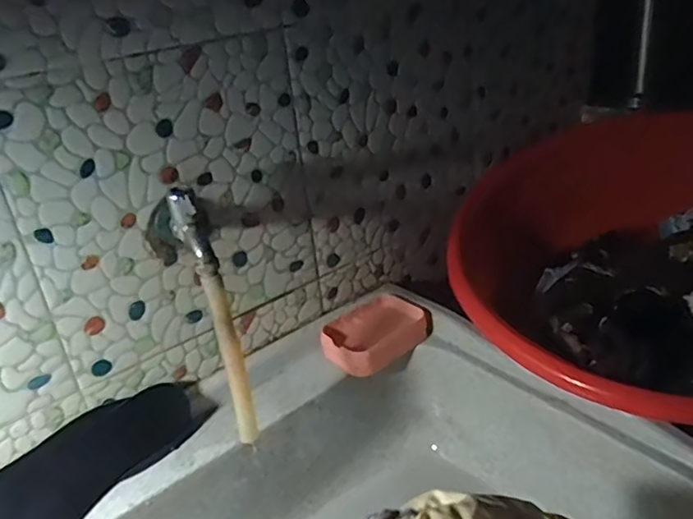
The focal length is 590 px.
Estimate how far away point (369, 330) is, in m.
0.720
